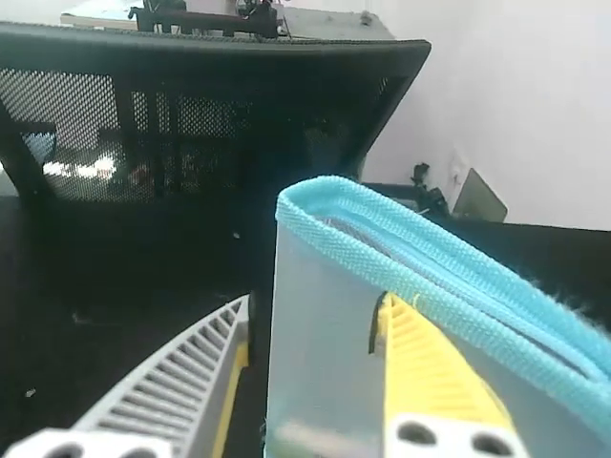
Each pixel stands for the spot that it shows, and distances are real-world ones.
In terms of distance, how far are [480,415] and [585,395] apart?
6.7 cm

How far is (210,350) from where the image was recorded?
4.21 inches

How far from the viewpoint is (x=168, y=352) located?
0.103 meters

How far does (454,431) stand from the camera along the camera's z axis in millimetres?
74

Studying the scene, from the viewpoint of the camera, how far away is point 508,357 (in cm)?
13.3

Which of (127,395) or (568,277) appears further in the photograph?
(568,277)

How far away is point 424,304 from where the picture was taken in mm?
136

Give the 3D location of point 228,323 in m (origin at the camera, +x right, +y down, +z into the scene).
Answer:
(-0.021, 0.027, 0.120)

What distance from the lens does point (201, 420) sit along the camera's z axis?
0.088 m

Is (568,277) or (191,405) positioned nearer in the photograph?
(191,405)

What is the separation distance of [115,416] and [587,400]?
0.129 meters

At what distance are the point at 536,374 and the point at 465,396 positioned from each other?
0.058m

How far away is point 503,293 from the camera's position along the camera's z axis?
156 millimetres

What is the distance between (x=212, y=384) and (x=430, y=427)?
0.048 meters

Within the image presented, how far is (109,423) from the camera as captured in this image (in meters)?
0.082

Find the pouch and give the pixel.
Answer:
[325,315]

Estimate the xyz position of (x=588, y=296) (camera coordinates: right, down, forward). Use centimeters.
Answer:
(29.5, 7.1, 45.0)
